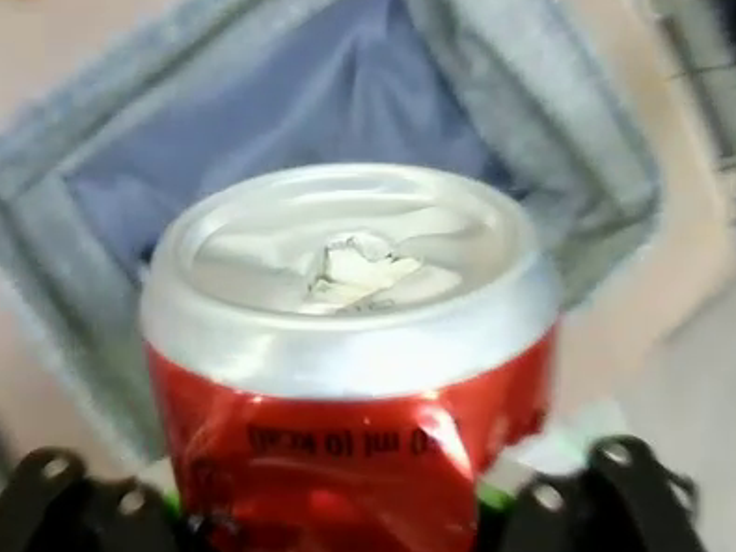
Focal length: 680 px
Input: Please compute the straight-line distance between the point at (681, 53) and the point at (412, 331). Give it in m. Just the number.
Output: 1.650
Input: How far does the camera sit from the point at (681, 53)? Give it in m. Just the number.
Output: 1.449
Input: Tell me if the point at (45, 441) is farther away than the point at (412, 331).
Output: yes
